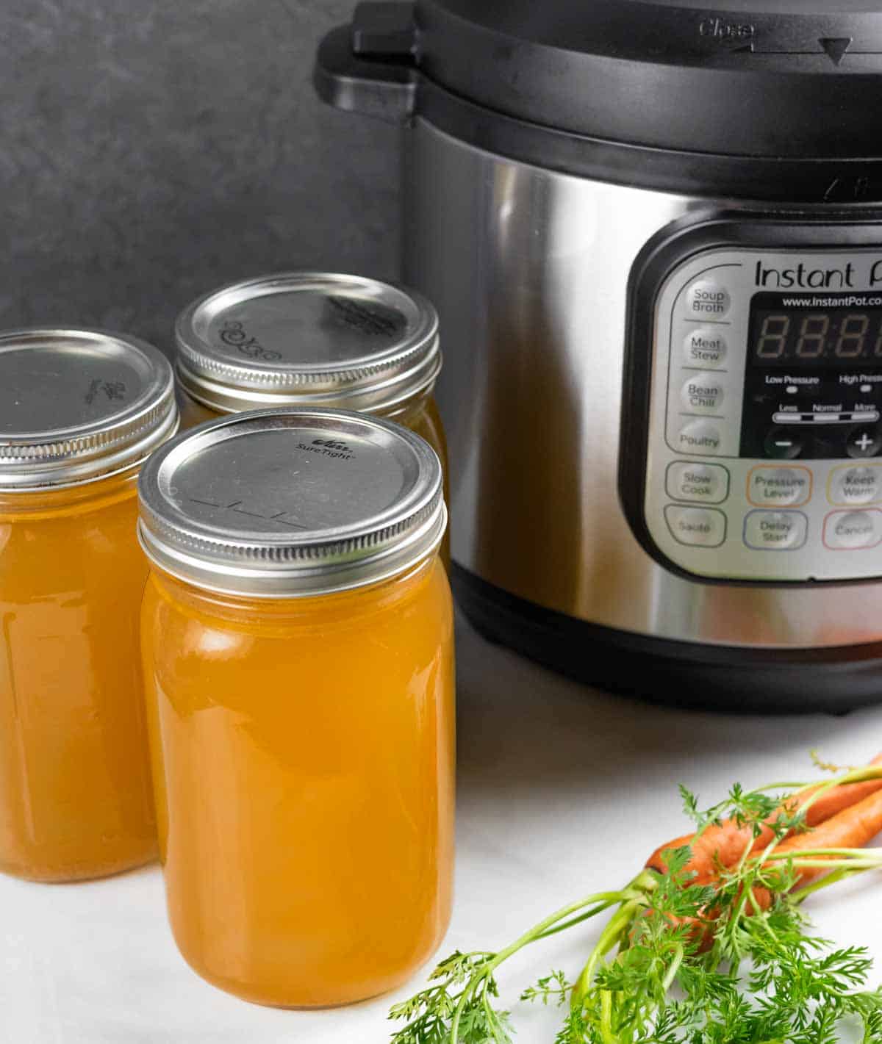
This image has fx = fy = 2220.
Side to side, the width of the jar of golden broth at 302,702 is about 9 cm.
The length of the jar of golden broth at 302,702 is about 18 cm.
From where the picture was taken, the slow cook button at 697,483 is about 75 cm away.
The longest visible dimension of the silver metal jar lid at 290,503 is 9 cm.
The object referred to as the slow cook button at 697,483 is roughly 2 cm long.
